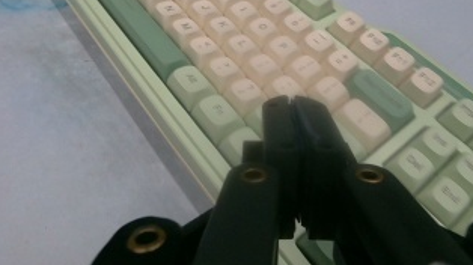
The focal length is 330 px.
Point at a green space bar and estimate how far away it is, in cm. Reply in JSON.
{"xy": [157, 48], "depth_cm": 17.5}
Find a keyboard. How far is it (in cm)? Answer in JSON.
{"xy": [219, 30], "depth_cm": 18.8}
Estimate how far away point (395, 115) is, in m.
0.164
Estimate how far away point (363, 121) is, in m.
0.161
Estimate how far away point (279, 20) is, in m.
0.200
